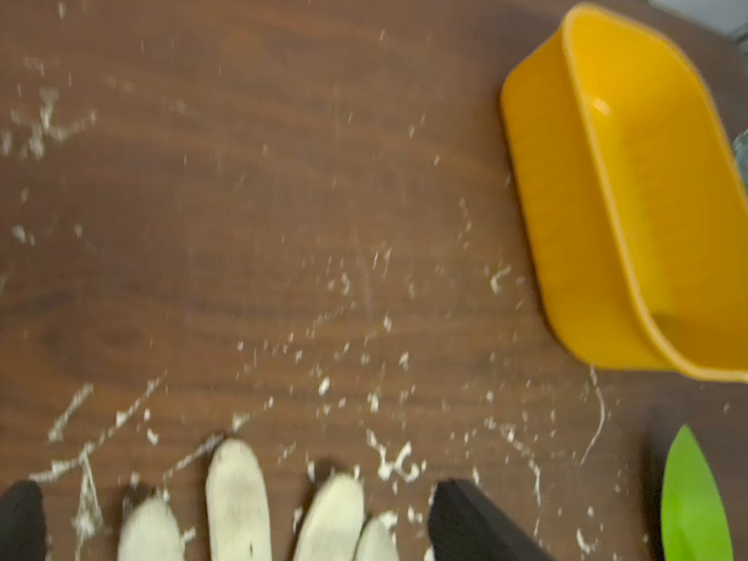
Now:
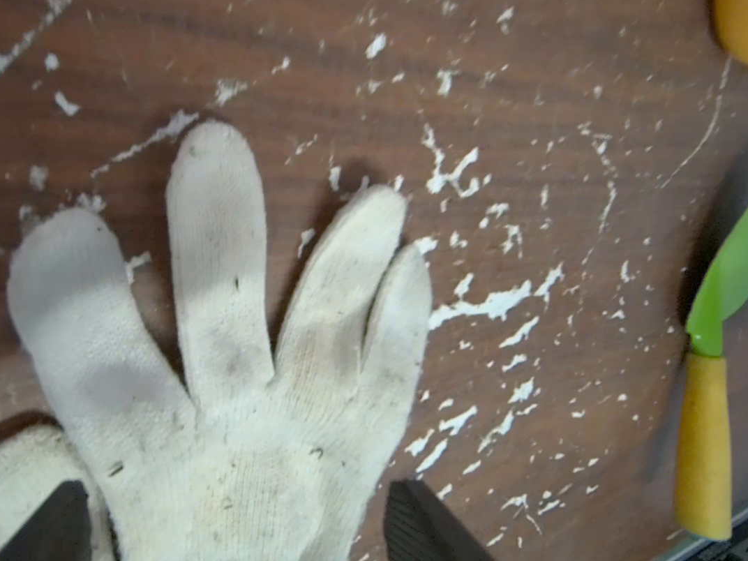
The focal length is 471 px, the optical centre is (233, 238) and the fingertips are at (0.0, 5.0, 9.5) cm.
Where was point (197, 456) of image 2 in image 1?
out of view
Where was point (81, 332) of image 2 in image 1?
out of view
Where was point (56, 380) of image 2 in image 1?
out of view
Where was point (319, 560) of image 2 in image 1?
out of view
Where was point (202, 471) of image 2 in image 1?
out of view
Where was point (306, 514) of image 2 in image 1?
out of view
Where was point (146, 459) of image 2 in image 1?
out of view
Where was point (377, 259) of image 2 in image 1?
[350, 531]
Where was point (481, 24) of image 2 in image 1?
[388, 366]
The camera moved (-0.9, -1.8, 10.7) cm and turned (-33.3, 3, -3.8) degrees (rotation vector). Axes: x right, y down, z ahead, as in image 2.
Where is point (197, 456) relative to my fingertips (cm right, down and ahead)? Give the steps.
Same point in image 1: out of view, so can't triangulate
Depth by eye ≈ 13.9 cm
Right of the camera ≈ -1.0 cm
Down from the camera ≈ 6.0 cm
Offset = (right, down, depth) - fingertips = (-1.0, 6.0, 13.9) - (0.0, 5.0, 9.5) = (-1.0, 1.0, 4.4) cm
Between the fingers? no
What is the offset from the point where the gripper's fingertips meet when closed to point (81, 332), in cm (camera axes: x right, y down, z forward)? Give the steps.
Same point in image 1: out of view, so can't triangulate
Depth by eye ≈ 11.6 cm
Right of the camera = (x - centre x) × depth / focal length = (81 - 233) × 11.6 / 471 = -3.7 cm
Down from the camera = (y - centre y) × depth / focal length = (332 - 238) × 11.6 / 471 = 2.3 cm
Offset = (right, down, depth) - fingertips = (-3.7, 2.3, 11.6) - (0.0, 5.0, 9.5) = (-3.7, -2.7, 2.1) cm
Between the fingers? no
